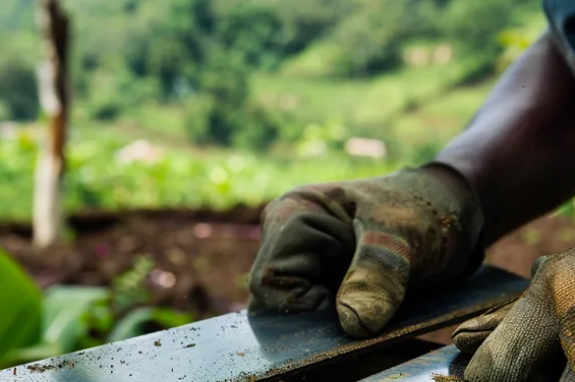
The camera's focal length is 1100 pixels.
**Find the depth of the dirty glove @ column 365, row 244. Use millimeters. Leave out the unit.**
645

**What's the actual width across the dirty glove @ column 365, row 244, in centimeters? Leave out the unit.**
8.9

